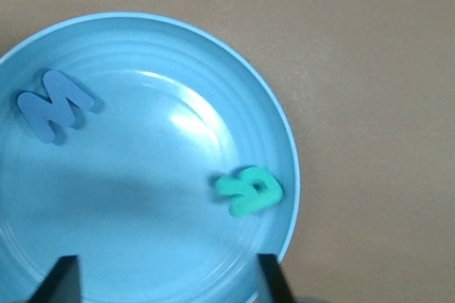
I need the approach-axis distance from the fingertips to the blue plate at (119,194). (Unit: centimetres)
Still 8.6 centimetres.

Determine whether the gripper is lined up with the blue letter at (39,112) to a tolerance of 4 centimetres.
No.

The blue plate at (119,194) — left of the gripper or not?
Yes.

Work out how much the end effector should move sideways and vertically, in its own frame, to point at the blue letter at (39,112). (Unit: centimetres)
Move 7.7 centimetres to the left and 5.6 centimetres up.

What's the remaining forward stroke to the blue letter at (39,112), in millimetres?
75 millimetres in the pointing direction.

